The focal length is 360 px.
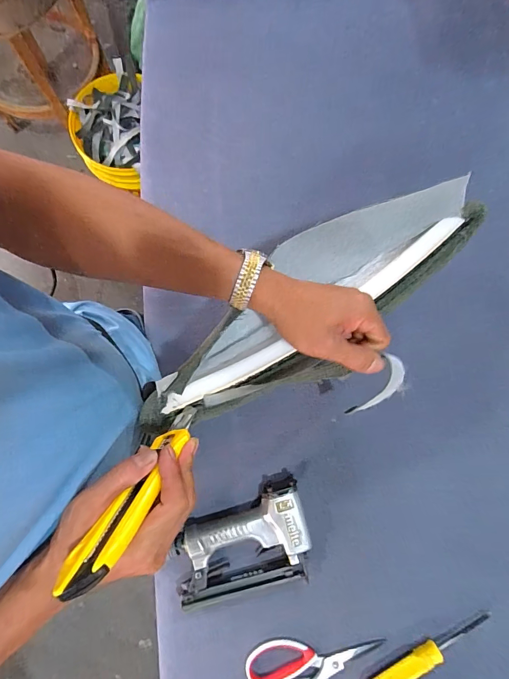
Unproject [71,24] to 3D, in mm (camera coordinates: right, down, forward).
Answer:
(-760, -1307, 1480)

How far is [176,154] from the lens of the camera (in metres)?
0.64

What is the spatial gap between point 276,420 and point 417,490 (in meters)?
0.23

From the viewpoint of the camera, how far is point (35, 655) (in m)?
1.13

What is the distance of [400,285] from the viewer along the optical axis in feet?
1.23

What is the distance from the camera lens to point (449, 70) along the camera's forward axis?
0.62 metres

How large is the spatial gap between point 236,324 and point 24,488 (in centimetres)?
23.4

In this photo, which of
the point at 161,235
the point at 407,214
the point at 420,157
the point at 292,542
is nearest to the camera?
the point at 161,235

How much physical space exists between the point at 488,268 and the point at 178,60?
2.192 feet

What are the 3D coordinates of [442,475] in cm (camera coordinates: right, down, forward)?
(28.2, 20.4, 53.5)

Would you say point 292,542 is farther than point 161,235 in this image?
Yes

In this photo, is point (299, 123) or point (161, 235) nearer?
point (161, 235)

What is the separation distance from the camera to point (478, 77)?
0.62 meters

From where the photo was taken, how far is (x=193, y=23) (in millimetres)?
680

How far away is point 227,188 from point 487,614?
2.500 feet

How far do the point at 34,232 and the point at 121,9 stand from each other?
1.98m

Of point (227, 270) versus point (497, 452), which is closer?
point (227, 270)

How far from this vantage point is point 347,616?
50.1 cm

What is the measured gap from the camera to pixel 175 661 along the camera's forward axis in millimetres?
496

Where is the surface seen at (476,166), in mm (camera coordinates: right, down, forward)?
(367, -286, 589)

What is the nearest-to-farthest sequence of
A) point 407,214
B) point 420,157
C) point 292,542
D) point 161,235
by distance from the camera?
point 161,235 < point 407,214 < point 292,542 < point 420,157

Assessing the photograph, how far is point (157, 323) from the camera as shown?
1.918 ft

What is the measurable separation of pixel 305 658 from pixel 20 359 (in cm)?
53.9
